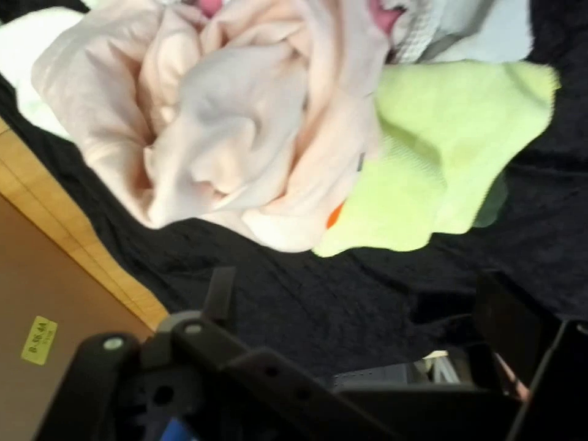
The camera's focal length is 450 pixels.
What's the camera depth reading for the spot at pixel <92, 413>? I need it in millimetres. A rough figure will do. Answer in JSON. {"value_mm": 83}
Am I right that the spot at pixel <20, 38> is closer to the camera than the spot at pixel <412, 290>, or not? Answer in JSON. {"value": true}
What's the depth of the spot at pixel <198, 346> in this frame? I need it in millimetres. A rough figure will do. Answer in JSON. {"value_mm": 107}
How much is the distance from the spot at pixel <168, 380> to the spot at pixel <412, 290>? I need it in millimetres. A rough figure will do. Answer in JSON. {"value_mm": 414}
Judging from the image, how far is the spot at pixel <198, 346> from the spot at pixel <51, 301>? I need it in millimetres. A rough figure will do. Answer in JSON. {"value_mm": 462}
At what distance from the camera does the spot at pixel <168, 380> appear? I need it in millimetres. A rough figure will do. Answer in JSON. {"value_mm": 110}
